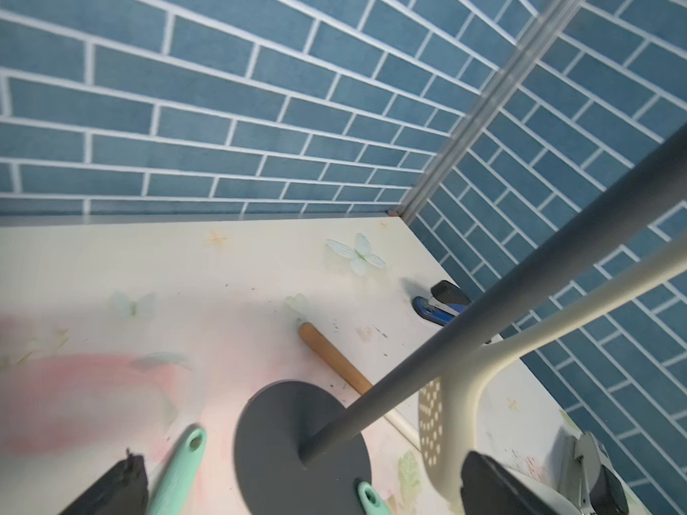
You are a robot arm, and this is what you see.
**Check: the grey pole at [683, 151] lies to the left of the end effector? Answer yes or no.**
No

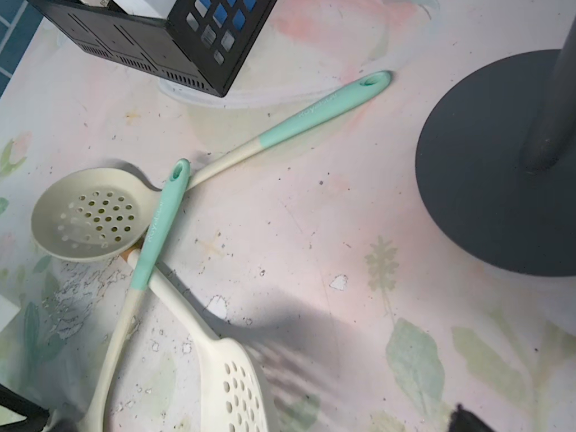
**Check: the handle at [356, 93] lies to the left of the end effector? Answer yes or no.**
No

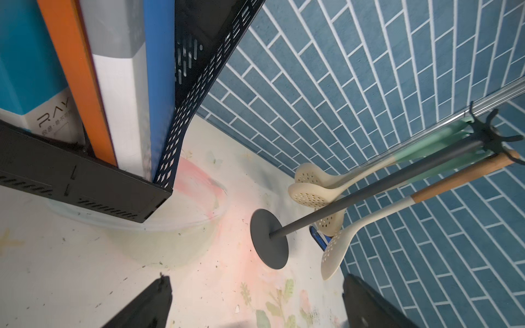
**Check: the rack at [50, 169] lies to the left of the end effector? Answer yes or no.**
Yes

